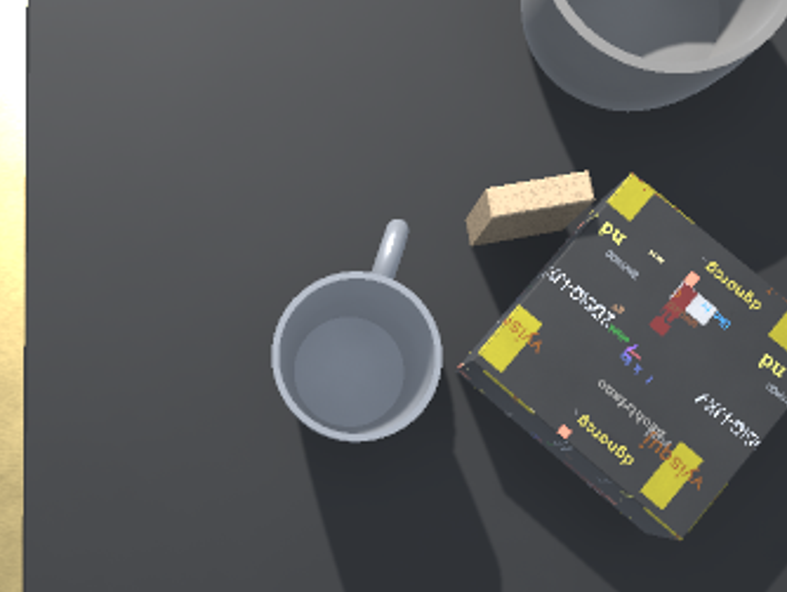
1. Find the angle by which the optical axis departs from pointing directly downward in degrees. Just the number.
11
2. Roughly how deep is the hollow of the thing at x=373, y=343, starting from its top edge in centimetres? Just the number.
7.6
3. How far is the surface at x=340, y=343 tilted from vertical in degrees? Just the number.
90
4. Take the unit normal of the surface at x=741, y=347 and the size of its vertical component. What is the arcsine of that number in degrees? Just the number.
90
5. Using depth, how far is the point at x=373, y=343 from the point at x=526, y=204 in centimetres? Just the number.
10.2
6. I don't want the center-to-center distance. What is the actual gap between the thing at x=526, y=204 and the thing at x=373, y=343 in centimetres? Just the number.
3.6
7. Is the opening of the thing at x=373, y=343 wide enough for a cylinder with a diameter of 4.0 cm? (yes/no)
yes
